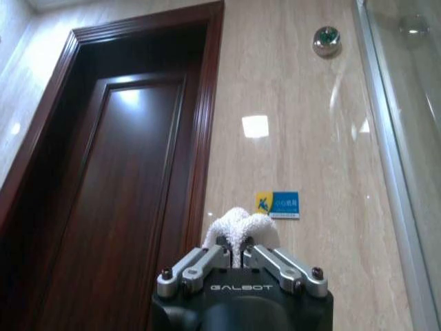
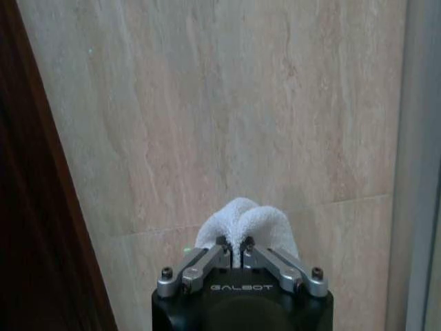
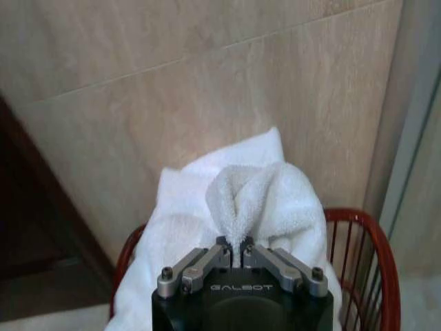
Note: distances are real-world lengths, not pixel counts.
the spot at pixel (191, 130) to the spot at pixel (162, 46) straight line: 9.1 cm
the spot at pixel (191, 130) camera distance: 31.9 cm
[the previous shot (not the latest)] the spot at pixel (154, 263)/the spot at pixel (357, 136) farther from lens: the spot at pixel (154, 263)
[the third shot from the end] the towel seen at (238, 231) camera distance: 18.6 cm
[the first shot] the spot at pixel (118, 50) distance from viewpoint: 112.0 cm
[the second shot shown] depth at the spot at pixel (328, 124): 31.1 cm
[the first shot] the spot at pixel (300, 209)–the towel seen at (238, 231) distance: 47.7 cm
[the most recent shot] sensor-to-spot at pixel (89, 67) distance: 28.0 cm
